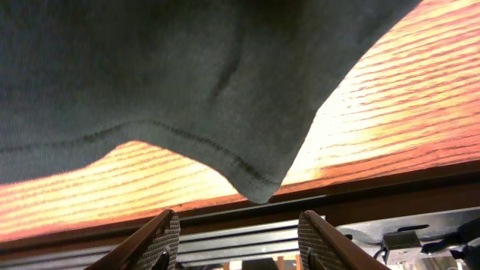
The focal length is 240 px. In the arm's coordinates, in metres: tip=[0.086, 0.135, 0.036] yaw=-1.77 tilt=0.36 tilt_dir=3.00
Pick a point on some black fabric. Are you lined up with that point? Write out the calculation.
Black fabric: pixel (204, 78)
Going straight down, the gripper lands at: (236, 146)
Offset right in the picture ~ -0.013 m
Offset up in the picture ~ 0.036 m
Picture right, in the arm's axes = (cos(yaw), sin(yaw)) = (cos(-1.77), sin(-1.77)) = (-0.198, -0.980)
Picture up, in the arm's axes = (-sin(yaw), cos(yaw)) = (0.980, -0.198)
Move = offset right * picture right + offset up * picture up = -0.013 * (-0.198, -0.980) + 0.036 * (0.980, -0.198) = (0.038, 0.006) m
New position = tip + move = (0.086, 0.135) + (0.038, 0.006) = (0.124, 0.141) m
Distance to move = sqrt(0.038**2 + 0.006**2) = 0.038 m
Lined up (within 0.02 m)? 0.038 >= 0.02, so no
